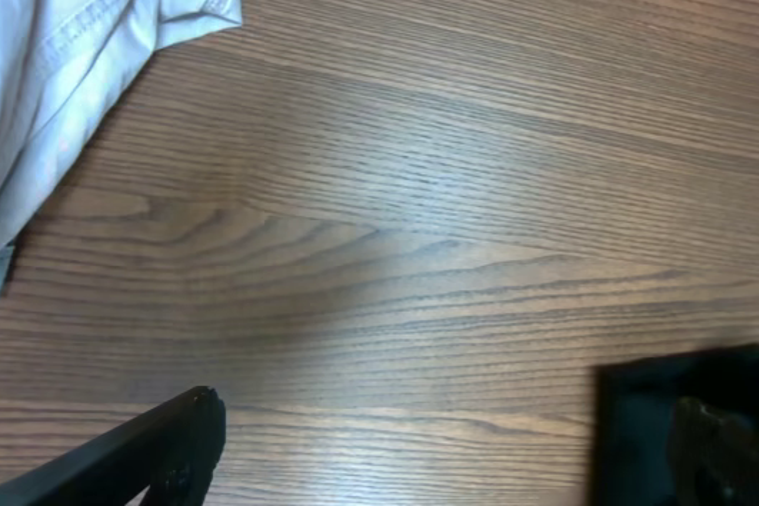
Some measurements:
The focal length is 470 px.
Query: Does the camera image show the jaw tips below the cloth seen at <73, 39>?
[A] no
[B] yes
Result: B
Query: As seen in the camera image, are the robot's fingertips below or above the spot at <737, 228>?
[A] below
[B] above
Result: A
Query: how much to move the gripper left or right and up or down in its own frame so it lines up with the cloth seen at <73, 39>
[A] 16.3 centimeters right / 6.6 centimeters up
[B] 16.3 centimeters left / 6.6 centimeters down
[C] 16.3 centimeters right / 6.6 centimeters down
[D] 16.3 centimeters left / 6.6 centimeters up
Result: D
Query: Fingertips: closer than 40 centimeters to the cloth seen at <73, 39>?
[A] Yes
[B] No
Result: A
